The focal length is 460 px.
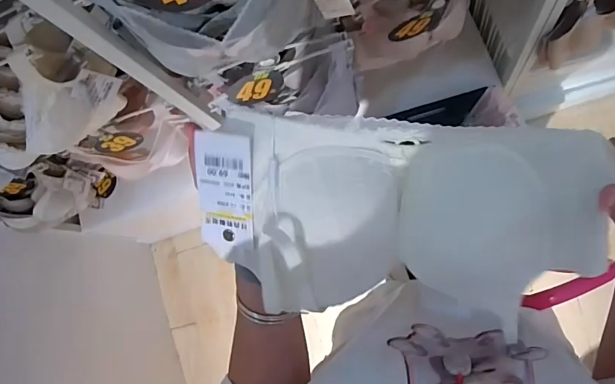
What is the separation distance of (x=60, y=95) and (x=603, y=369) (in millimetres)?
751

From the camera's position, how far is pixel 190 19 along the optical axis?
543 mm

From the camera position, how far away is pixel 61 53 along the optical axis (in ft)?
1.881

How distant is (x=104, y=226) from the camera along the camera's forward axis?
51.23 inches

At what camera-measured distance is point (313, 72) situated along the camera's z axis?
0.839 m

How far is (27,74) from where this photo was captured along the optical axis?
0.498 m

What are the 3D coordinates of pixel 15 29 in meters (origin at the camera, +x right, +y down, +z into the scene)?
(-0.383, -0.209, 0.481)

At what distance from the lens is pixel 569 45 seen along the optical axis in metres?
0.799

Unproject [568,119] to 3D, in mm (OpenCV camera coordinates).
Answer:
(885, -255, 1376)

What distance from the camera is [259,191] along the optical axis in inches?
12.95

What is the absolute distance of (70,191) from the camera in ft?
3.104

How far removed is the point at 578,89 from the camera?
129.2 cm

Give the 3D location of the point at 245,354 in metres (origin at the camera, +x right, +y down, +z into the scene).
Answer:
(-0.062, 0.156, 0.422)
